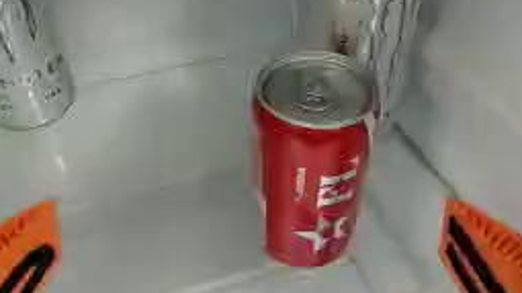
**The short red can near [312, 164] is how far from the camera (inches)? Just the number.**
8.1

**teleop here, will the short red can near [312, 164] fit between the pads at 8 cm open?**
Yes.

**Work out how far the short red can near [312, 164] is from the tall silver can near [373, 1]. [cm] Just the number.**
8.7

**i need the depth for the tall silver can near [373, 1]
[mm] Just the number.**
234

